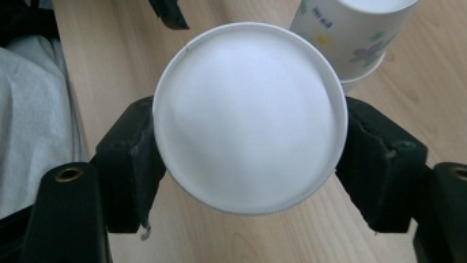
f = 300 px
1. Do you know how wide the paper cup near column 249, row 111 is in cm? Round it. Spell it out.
five centimetres
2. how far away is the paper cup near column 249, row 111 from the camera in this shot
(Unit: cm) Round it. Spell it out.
eight centimetres
